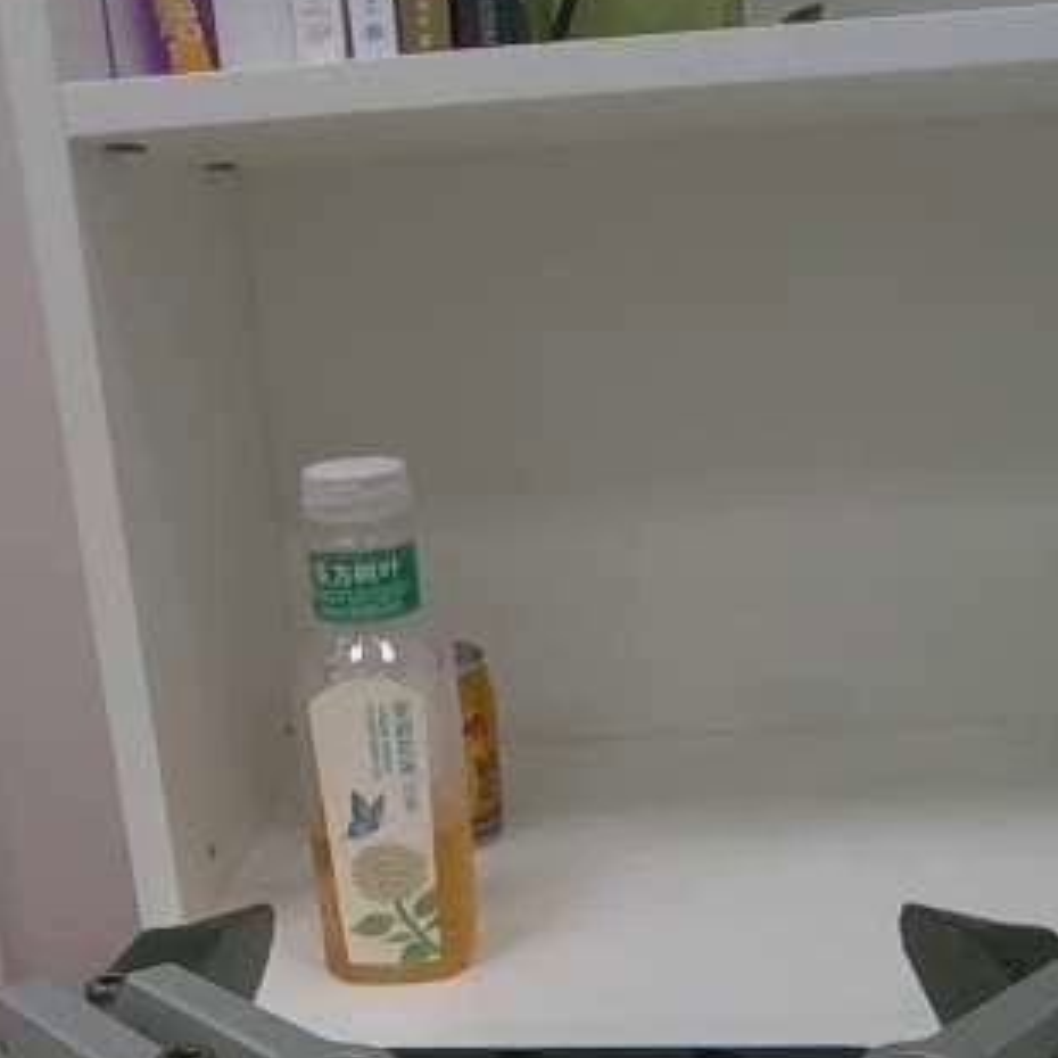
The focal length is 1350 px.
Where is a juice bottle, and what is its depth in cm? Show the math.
Location: (383, 725)
Opposite edges: (350, 457), (405, 980)
Size in pixels = √((405 - 350)² + (980 - 457)²) = 526 px
Actual size ≈ 20.4 cm
Distance from the camera = focal length · actual size / size in pixels = 1350 · 20.4 / 526 = 52.4 cm
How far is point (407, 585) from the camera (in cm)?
50.7
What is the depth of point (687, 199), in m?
0.693
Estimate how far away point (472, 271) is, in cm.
70.9
